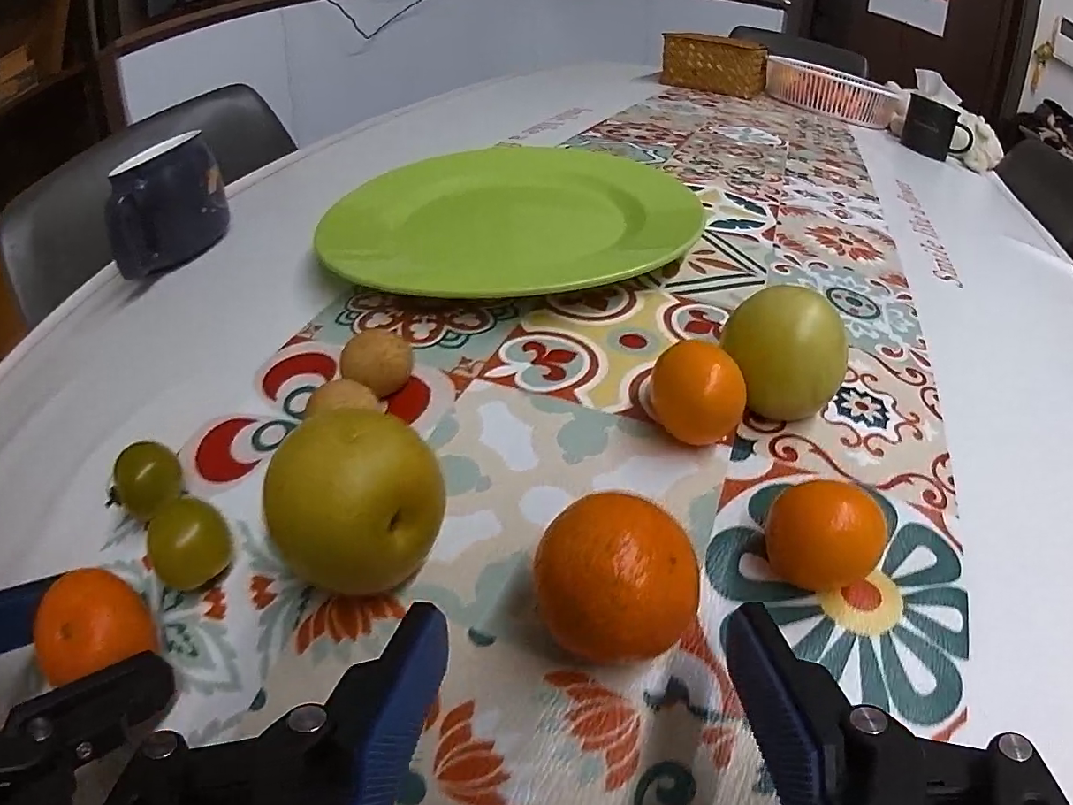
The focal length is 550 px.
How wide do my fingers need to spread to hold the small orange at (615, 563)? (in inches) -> 1.5 in
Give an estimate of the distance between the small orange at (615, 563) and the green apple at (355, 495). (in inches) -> 2.4 in
